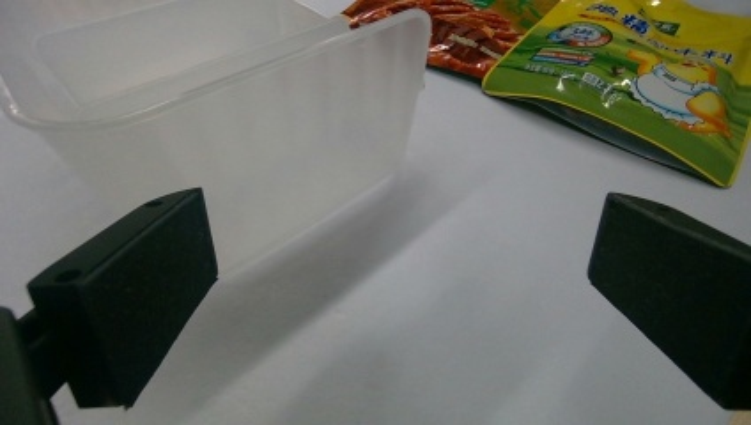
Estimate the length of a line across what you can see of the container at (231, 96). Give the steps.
True span ≈ 13.9 cm
Edges: (43, 135), (408, 135)
Apparent span = 408 − 43 = 365 px
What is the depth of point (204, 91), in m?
0.10
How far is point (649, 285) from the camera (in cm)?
7.7
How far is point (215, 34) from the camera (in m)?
0.23
